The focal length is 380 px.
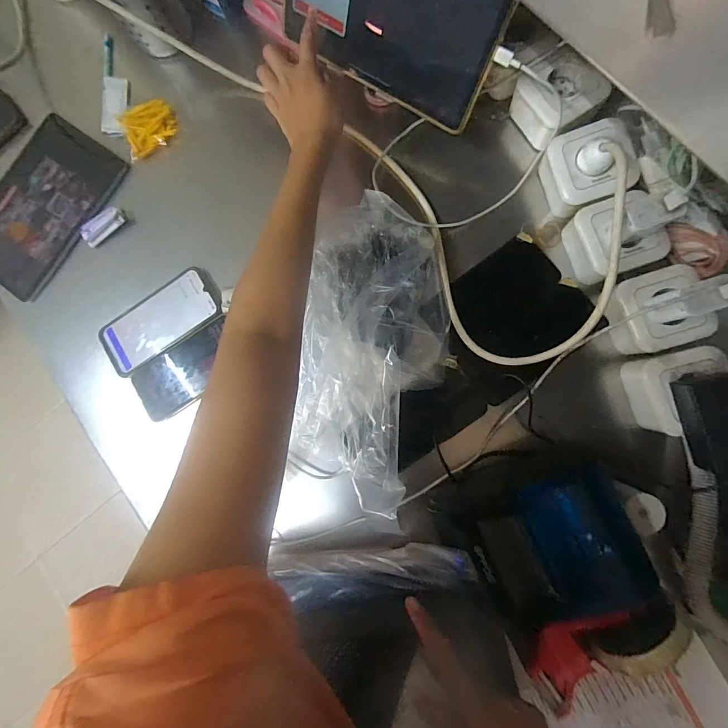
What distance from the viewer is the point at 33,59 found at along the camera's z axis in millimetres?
561

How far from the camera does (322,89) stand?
0.384 m

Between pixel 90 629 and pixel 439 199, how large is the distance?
573 mm

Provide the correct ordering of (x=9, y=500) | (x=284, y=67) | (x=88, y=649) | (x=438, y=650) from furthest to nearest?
(x=9, y=500), (x=284, y=67), (x=438, y=650), (x=88, y=649)

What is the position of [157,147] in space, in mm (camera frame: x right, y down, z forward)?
(-300, -316, 530)

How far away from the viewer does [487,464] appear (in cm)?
45.0

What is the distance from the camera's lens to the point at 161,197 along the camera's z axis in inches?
21.52

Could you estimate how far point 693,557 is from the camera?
400 millimetres

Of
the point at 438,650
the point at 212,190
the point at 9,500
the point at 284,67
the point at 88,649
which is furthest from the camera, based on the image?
the point at 9,500

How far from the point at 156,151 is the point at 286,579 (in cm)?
59.3

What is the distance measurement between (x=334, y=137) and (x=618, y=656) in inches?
23.12

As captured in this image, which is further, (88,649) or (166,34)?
(166,34)

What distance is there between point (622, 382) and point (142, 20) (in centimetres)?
77.5

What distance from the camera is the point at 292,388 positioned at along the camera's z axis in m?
0.316

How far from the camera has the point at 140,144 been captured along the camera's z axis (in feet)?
1.706

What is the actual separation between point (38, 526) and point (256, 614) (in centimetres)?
186.1

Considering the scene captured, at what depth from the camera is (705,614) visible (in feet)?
1.300

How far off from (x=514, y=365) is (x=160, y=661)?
38.7cm

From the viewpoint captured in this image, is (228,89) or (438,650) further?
(228,89)

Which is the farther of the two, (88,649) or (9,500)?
(9,500)

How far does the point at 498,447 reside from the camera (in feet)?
1.497

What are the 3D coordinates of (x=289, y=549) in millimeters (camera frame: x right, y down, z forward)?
(-90, 223, 468)

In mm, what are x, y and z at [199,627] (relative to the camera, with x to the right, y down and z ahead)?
(-70, 112, 167)
